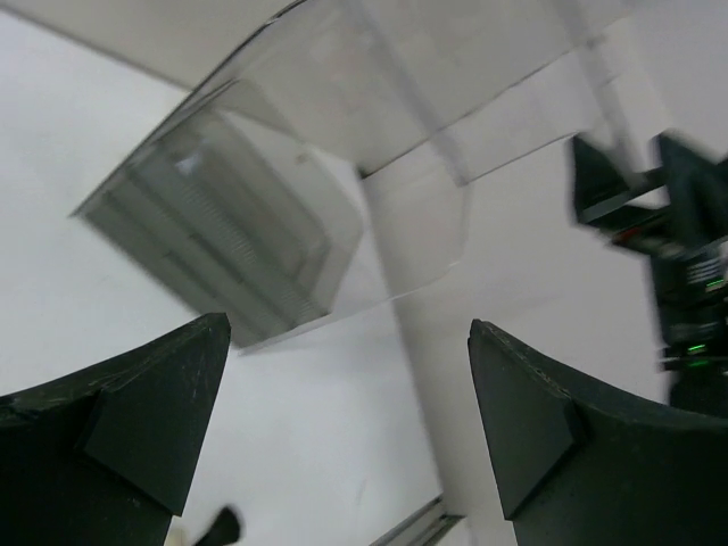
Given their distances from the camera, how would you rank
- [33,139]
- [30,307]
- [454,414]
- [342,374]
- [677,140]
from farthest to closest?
[454,414] → [342,374] → [33,139] → [30,307] → [677,140]

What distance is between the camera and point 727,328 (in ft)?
1.212

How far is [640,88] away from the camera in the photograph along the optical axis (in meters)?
0.694

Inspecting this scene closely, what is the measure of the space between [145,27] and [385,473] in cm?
71.7

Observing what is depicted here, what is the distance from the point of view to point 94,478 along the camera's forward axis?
0.255ft

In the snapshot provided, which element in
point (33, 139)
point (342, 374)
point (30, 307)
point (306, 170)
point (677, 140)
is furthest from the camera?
point (342, 374)

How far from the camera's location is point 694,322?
373mm

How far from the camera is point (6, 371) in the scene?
378 mm

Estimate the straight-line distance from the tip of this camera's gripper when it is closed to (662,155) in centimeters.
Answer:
27.0

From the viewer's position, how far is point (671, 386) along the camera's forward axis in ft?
1.243

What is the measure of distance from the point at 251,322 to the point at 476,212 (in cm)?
52.1

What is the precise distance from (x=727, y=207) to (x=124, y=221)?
52.3 cm

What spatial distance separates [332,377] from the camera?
701 mm

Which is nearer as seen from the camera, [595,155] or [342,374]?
[595,155]

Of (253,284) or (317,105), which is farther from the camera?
(317,105)

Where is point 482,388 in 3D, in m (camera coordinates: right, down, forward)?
(0.035, 0.033, 0.131)

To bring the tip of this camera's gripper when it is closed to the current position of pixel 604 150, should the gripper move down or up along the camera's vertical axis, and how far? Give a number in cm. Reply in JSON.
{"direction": "up", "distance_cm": 12.6}

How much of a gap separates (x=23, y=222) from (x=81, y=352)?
0.138m

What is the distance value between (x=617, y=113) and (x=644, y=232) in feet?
1.525

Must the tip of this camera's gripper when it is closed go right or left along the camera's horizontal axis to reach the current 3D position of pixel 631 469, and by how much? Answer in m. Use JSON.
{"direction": "right", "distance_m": 0.042}

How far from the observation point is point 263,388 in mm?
587

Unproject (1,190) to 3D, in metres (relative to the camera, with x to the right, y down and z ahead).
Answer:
(-0.346, -0.083, 0.422)

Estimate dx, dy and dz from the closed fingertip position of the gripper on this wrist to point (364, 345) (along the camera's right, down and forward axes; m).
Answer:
(0.007, 0.104, 0.647)

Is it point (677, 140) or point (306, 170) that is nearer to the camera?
point (677, 140)

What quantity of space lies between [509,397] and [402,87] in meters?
0.696

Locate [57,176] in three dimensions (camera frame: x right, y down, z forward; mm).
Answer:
(-325, -106, 468)

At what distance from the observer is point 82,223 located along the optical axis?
0.473 metres
